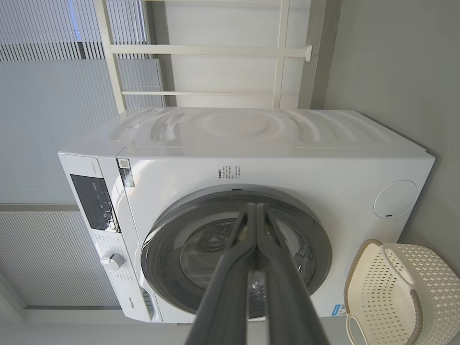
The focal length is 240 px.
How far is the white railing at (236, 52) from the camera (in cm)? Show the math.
Real span ~ 90.0 cm
Edge pixels: (104, 56), (311, 50)
Span in pixels = sqrt((311 - 104)**2 + (56 - 50)**2) = 207 px
Depth = focal length * real span / span in pixels = 240 * 90.0 / 207 = 104.3 cm
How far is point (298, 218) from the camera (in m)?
0.478
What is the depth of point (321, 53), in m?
1.044
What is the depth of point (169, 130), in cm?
56.5
